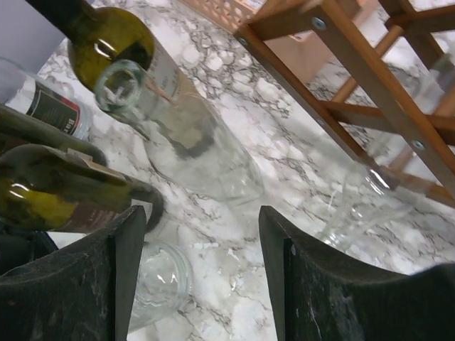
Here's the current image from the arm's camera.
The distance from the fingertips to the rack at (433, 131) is 15 centimeters.
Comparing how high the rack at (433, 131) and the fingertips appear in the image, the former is higher.
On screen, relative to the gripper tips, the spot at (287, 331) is lower.
